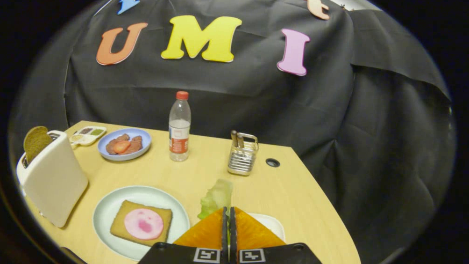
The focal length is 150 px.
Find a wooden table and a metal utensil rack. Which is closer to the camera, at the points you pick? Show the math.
Wooden table: pixel (306, 206), depth ≈ 35.5 cm
Metal utensil rack: pixel (242, 155), depth ≈ 44.9 cm
Compare the depths: 35.5 < 44.9
Closer: wooden table
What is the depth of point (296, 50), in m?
0.581
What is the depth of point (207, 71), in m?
0.635
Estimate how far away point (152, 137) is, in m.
0.587
